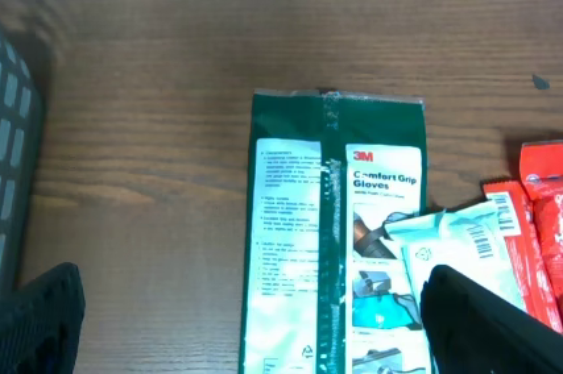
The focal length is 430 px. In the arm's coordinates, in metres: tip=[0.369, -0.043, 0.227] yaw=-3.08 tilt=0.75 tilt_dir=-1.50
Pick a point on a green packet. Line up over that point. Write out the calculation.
Green packet: pixel (339, 161)
Where the gripper would land: (247, 272)
Error right in the picture ≈ 0.069 m
Error up in the picture ≈ 0.082 m
Picture right, in the arm's axes = (cos(yaw), sin(yaw)) = (cos(-3.08), sin(-3.08)) = (-0.998, -0.062)
Picture up, in the arm's axes = (-sin(yaw), cos(yaw)) = (0.062, -0.998)
Move = error right · picture right + error up · picture up = 0.069 · (-0.998, -0.062) + 0.082 · (0.062, -0.998) = (-0.064, -0.086) m
New position = tip + move = (0.369, -0.043) + (-0.064, -0.086) = (0.305, -0.129) m
Distance to move = √((-0.064)² + (-0.086)²) = 0.107 m
Already lined up (within 0.02 m)? 0.107 ≥ 0.02, so no
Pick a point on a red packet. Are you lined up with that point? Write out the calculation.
Red packet: pixel (503, 191)
Where the gripper would land: (247, 272)
Error right in the picture ≈ 0.192 m
Error up in the picture ≈ 0.060 m
Picture right, in the arm's axes = (cos(yaw), sin(yaw)) = (cos(-3.08), sin(-3.08)) = (-0.998, -0.062)
Picture up, in the arm's axes = (-sin(yaw), cos(yaw)) = (0.062, -0.998)
Move = error right · picture right + error up · picture up = 0.192 · (-0.998, -0.062) + 0.060 · (0.062, -0.998) = (-0.188, -0.072) m
New position = tip + move = (0.369, -0.043) + (-0.188, -0.072) = (0.181, -0.115) m
Distance to move = √((-0.188)² + (-0.072)²) = 0.201 m
Lined up (within 0.02 m)? 0.201 ≥ 0.02, so no
